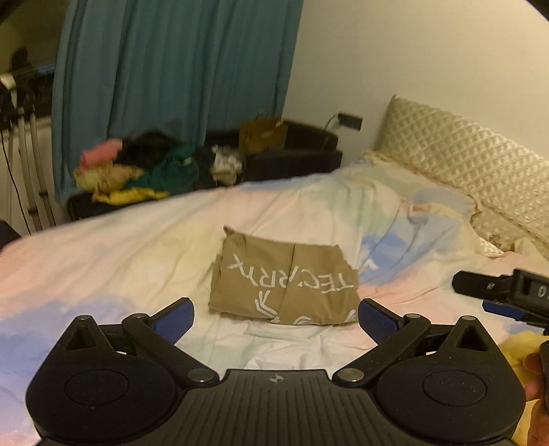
> What's the z-distance of the spot at pixel (429, 256) from the camera? Round it.
0.60 meters
> Does this frame include the bed? True or false?
True
> Estimate the distance between the camera and the spot at pixel (329, 107). Round it.
1.51 meters
> Can you tell if the folded tan garment is more than 0.3 meters away from the camera? True or false?
True
